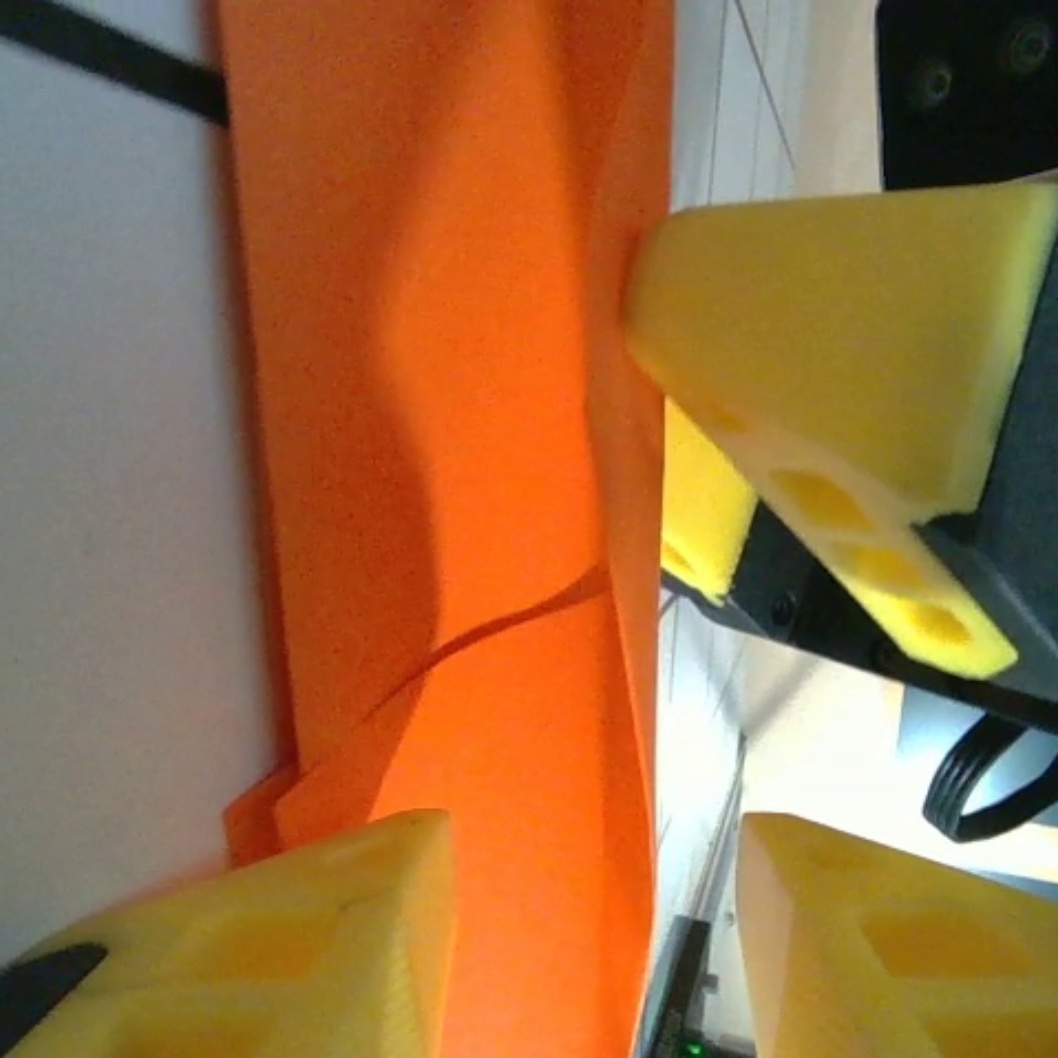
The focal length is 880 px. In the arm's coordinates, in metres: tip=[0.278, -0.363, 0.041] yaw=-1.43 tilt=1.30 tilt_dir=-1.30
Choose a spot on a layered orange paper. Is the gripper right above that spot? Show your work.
Layered orange paper: at (453, 160)
Going straight down, the gripper lands at: (347, 805)
Offset right in the picture: about 0.023 m
Offset up in the picture: about 0.070 m
Picture right, in the arm's axes = (cos(yaw), sin(yaw)) = (cos(-1.43), sin(-1.43)) = (0.140, -0.990)
Picture up, in the arm's axes = (-sin(yaw), cos(yaw)) = (0.990, 0.140)
Move = offset right * picture right + offset up * picture up = 0.023 * (0.140, -0.990) + 0.070 * (0.990, 0.140) = (0.073, -0.013) m
Goal = tip + move = (0.278, -0.363) + (0.073, -0.013) = (0.351, -0.376) m
Length of the move = sqrt(0.073^2 + (-0.013)^2) = 0.074 m
Lined up (within 0.02 m)? 0.074 >= 0.02, so no
